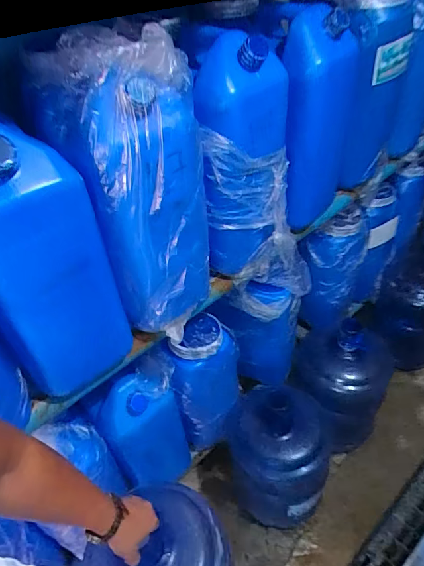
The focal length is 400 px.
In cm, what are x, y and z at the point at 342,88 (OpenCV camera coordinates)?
(26.0, -38.6, 80.4)

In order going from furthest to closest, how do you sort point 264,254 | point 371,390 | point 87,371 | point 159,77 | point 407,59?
point 371,390 → point 407,59 → point 264,254 → point 87,371 → point 159,77

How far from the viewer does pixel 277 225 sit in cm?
76.3

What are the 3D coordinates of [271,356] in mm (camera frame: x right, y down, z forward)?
(163, 202, 1115)

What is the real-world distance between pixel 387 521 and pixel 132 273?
3.068 feet

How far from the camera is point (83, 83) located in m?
0.522

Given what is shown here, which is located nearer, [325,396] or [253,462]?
[253,462]

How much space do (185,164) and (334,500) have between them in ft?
3.582

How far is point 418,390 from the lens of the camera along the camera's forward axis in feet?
4.578

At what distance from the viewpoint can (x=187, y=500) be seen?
77.3 cm

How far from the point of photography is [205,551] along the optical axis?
0.710m

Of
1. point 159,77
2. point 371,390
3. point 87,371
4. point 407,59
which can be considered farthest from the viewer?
point 371,390

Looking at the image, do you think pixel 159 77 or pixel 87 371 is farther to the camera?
pixel 87 371

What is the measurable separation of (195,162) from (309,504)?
885 millimetres

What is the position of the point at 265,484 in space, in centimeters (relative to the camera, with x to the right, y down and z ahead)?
(12.3, 46.7, 93.6)

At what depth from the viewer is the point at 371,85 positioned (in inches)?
33.71

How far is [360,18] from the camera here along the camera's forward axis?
730 mm

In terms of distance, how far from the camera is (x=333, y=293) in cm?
123.8

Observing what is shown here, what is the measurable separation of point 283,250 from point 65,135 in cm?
44.0

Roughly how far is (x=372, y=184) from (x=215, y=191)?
575 millimetres

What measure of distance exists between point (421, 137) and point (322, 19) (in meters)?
0.696

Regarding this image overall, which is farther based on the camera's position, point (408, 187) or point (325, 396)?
point (408, 187)

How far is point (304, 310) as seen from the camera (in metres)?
1.301
